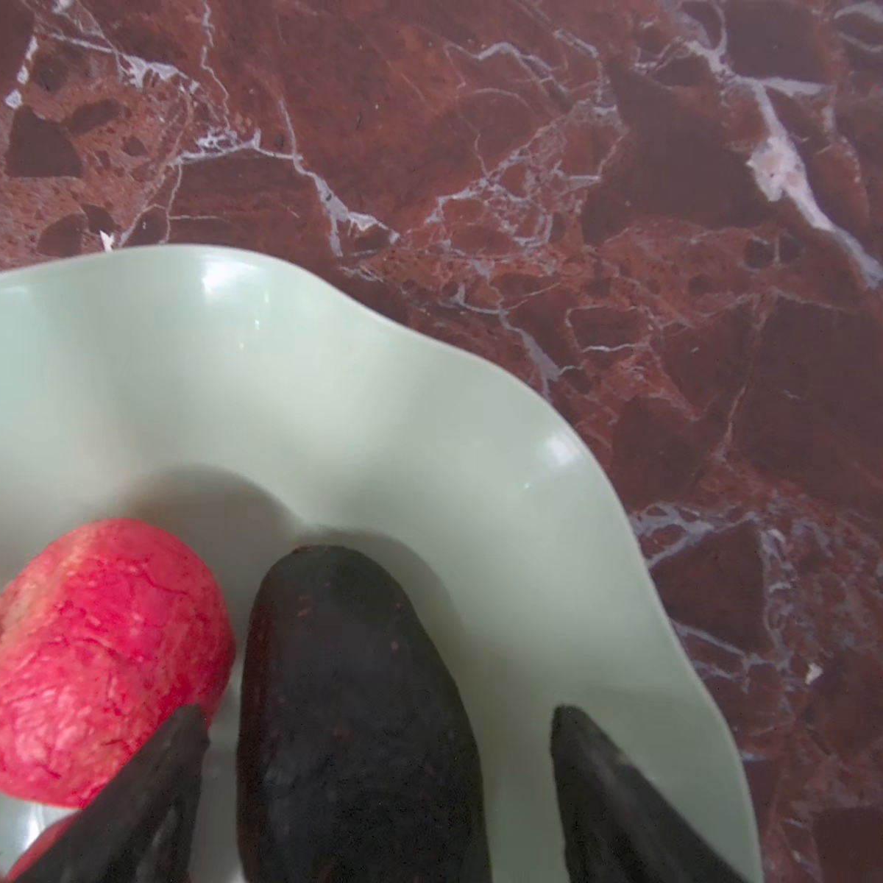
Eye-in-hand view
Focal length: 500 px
In a horizontally flipped copy of this image, which side of the small round red apple-like fruit seen at (x=102, y=642) would the dark avocado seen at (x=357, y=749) be on, left or right? Answer: left
Is it wrong to say the small round red apple-like fruit seen at (x=102, y=642) isn't to the left of the dark avocado? Answer: yes
If the robot turns its camera a little to the left, does the fruit bowl seen at (x=165, y=384) move toward the middle of the view? Answer: yes
